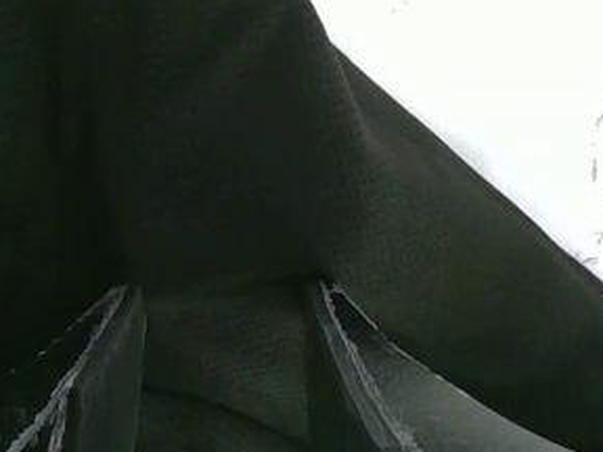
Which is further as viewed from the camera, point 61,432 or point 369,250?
point 369,250

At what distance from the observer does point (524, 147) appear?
184 mm

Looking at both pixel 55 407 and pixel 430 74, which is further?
pixel 430 74

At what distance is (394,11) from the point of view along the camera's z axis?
0.524 feet

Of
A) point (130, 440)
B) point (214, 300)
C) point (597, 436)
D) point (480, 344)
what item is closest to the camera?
point (130, 440)

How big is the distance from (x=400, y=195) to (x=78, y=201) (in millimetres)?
59

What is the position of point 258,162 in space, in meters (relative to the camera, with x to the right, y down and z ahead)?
(-0.007, -0.011, 0.139)

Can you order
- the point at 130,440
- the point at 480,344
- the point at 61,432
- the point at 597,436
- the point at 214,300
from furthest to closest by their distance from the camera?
the point at 597,436
the point at 480,344
the point at 214,300
the point at 130,440
the point at 61,432

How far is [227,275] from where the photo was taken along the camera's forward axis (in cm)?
14.6

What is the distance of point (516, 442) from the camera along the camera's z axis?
3.20 inches

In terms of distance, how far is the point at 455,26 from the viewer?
0.547 ft

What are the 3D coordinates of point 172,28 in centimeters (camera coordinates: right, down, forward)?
(-2.1, -3.1, 12.8)

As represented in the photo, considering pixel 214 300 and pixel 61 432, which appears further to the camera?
pixel 214 300

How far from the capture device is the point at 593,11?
7.14 inches

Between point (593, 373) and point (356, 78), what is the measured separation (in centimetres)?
9.0

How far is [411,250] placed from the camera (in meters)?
0.158

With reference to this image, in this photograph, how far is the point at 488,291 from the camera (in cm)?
17.1

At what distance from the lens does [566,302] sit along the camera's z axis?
0.599 ft

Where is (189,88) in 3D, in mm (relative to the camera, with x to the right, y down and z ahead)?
(-18, -22, 132)

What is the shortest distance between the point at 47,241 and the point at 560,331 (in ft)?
0.367

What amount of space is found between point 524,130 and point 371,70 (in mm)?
42

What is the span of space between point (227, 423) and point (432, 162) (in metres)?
0.065

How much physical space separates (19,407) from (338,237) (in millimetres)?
74
